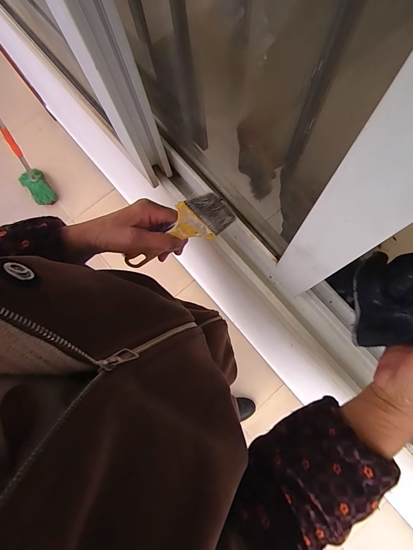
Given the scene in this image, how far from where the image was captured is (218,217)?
13.61 inches

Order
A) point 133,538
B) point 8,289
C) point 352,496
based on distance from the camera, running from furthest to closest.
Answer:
point 352,496 → point 8,289 → point 133,538

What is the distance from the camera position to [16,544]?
0.359ft

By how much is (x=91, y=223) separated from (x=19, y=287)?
17.4 centimetres

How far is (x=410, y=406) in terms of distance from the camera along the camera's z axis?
0.245 m

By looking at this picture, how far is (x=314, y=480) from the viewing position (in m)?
0.261

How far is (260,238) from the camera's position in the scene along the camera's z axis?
39.0 centimetres

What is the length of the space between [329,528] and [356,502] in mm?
36

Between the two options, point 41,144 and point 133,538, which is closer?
point 133,538

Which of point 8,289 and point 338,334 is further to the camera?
point 338,334

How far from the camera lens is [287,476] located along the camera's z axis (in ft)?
0.899

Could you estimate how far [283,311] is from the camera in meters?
0.408

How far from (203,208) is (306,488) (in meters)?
0.296

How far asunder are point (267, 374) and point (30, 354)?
1181 mm

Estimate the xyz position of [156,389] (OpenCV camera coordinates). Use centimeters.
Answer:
(-3.4, 8.1, 21.6)

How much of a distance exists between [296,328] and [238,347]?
2.965 feet

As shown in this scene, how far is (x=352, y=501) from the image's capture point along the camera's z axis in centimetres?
24.8

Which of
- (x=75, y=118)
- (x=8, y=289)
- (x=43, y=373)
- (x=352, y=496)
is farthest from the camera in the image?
(x=75, y=118)

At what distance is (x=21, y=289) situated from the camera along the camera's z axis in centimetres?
22.2

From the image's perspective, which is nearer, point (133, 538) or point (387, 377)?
point (133, 538)

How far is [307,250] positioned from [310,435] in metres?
0.182

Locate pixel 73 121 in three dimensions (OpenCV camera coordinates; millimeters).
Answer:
(-635, -749, 1532)

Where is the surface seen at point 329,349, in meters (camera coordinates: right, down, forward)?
(0.184, 0.109, 0.423)
